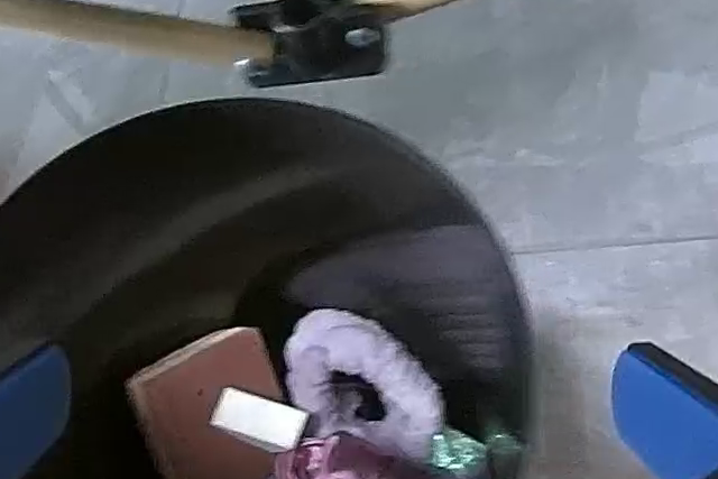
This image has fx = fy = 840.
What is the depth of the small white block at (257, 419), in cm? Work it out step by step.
Actual size ≈ 4.6 cm
Opposite edges: (215, 402), (301, 438)
Size in pixels = √((301 − 215)² + (438 − 402)²) = 93 px
Distance from the camera = focal length × actual size ÷ size in pixels = 840 × 4.6 ÷ 93 = 41.5 cm
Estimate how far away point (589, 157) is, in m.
0.597
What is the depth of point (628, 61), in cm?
64.0
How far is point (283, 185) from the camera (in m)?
0.355
